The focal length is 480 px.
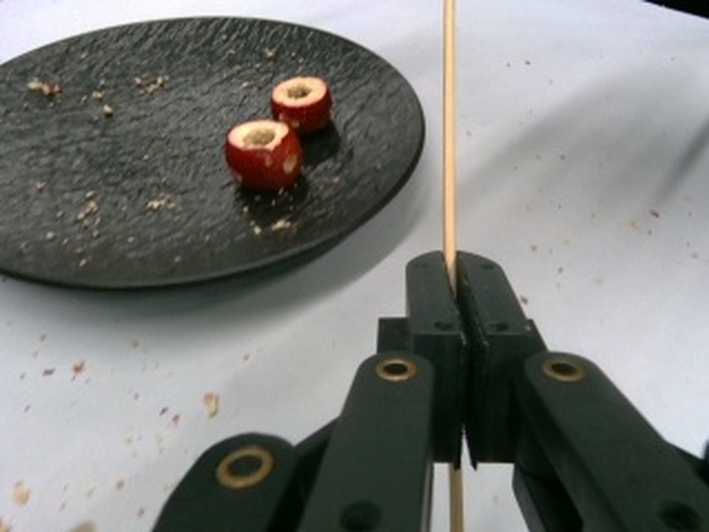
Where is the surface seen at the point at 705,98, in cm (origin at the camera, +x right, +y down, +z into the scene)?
(22.4, -10.7, 28.5)

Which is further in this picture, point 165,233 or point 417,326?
point 165,233

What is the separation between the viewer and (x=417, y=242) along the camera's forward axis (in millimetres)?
202

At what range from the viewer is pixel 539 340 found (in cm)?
7.5

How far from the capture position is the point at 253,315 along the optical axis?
176 millimetres

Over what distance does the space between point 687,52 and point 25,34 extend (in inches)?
17.72

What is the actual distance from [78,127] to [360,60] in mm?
142

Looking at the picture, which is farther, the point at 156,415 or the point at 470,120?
the point at 470,120

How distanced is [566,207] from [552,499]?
7.00 inches

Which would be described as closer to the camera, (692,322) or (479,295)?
(479,295)

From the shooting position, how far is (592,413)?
0.06 metres

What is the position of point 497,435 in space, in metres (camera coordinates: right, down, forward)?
(0.023, 0.028, 0.076)

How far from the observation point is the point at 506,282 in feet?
0.29

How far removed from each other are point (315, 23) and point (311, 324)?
0.26 metres

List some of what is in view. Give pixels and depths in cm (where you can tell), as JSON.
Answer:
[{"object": "white table", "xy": [617, 167], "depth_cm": 23.8}, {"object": "stick", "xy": [448, 123]}]

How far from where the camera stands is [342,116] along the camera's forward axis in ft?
0.80

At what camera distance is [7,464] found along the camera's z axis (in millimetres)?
143

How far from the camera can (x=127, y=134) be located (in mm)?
234
